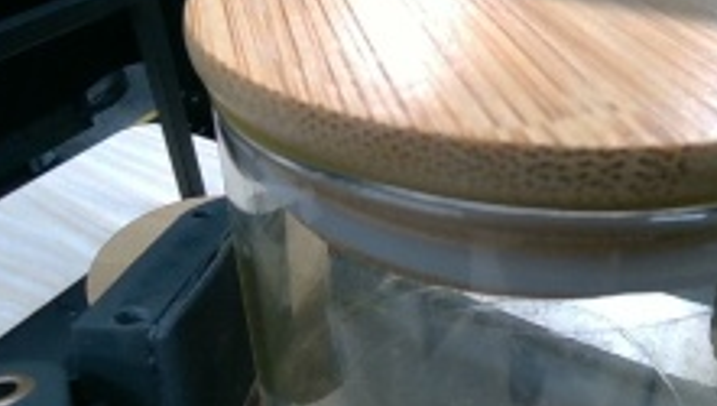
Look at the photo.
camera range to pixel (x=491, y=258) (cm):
5.2
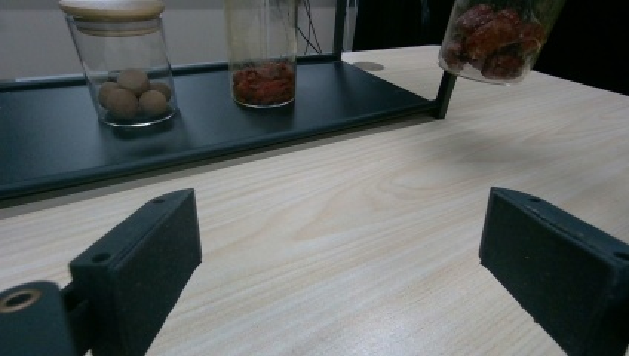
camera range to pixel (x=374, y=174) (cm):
23.8
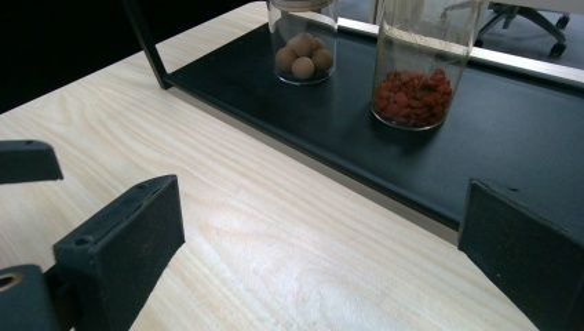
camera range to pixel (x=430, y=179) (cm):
20.7
